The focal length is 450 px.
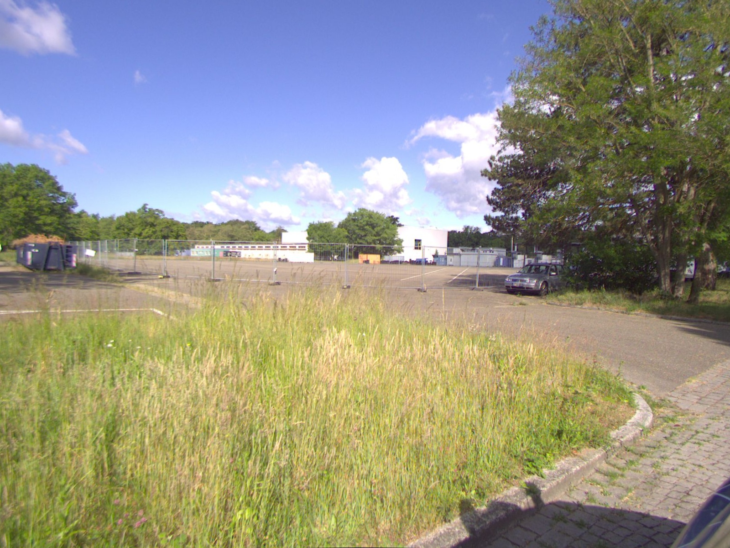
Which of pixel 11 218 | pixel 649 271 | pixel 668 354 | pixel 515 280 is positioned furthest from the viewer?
pixel 11 218

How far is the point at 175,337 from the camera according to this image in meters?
5.03

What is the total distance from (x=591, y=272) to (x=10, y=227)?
231 feet

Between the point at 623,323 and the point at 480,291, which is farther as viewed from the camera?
the point at 480,291

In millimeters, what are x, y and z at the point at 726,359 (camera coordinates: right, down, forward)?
(6156, 1388, 7736)

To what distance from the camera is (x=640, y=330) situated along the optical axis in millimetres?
10109

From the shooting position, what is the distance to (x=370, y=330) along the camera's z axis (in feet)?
19.0

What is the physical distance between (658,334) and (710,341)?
0.88 metres

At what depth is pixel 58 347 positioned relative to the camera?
13.6ft

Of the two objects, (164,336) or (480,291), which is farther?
(480,291)

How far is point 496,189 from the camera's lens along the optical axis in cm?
2464

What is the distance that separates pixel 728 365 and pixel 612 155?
9.35 m

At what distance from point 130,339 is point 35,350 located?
976 millimetres

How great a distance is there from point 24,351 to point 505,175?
24.6 meters

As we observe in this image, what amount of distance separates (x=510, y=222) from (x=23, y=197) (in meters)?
69.2

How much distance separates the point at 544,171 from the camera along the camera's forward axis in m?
24.6

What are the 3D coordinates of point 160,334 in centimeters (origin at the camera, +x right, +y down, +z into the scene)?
(-211, 60, 468)

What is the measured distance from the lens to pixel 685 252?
15764mm

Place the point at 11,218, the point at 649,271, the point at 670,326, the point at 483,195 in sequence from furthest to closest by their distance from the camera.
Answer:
the point at 11,218 > the point at 483,195 > the point at 649,271 > the point at 670,326

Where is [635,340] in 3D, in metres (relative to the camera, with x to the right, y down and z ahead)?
(5.28, 1.25, 8.87)

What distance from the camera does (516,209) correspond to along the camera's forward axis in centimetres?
2463

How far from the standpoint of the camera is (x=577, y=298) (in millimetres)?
16363

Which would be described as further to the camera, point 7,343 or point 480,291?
point 480,291
